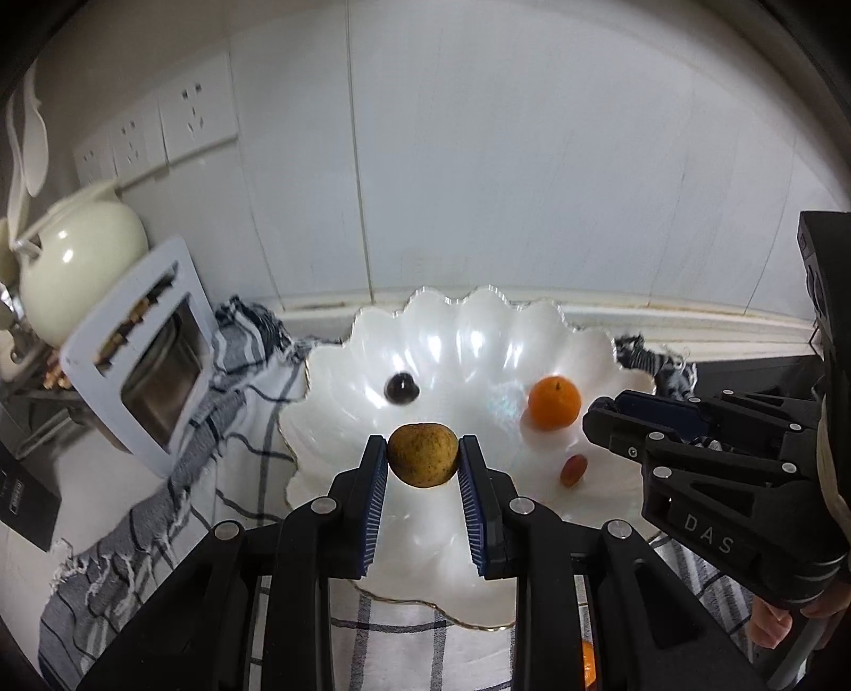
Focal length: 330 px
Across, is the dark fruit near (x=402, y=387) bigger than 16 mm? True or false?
true
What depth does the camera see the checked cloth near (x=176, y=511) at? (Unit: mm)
Depth: 198 mm.
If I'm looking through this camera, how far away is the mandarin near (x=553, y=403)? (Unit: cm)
24.9 cm, roughly.
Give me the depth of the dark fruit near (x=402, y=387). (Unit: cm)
Roughly 27.8 cm from the viewpoint.
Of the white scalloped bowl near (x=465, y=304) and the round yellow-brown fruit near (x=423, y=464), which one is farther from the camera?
The white scalloped bowl, by depth.
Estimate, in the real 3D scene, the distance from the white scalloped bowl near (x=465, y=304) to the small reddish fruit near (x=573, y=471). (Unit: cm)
18.2 cm or so.
